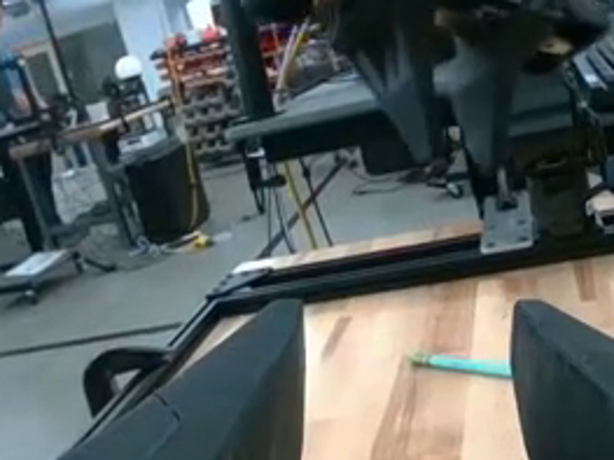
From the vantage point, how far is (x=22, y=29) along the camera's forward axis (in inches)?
168.04

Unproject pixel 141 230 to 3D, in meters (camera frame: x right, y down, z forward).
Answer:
(-0.877, -0.003, 4.081)

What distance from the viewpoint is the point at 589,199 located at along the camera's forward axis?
0.685 meters

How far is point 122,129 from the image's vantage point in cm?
400.8

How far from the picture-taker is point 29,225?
408.6 cm

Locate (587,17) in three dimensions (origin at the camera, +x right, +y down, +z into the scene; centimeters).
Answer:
(14.2, -10.8, 37.2)

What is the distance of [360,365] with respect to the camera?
59.5 cm

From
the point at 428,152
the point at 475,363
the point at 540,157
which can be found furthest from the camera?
the point at 540,157

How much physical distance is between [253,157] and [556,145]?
0.525m

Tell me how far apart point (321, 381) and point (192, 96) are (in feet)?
11.670

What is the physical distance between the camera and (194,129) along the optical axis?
403.0 cm

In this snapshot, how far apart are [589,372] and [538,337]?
14 mm

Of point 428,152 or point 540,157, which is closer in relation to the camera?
point 428,152

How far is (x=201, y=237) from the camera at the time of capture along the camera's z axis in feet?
13.149

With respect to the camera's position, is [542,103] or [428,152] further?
[542,103]

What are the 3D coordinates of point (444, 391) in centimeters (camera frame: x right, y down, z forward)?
(9.5, 11.1, 52.2)

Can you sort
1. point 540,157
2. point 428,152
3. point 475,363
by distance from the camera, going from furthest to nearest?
point 540,157 > point 475,363 > point 428,152

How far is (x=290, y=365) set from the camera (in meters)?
0.089

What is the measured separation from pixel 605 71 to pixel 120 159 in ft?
10.835

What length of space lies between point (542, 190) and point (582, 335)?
0.628 metres

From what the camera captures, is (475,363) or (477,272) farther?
(477,272)

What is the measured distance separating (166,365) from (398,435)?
0.271m

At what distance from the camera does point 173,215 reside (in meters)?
3.983
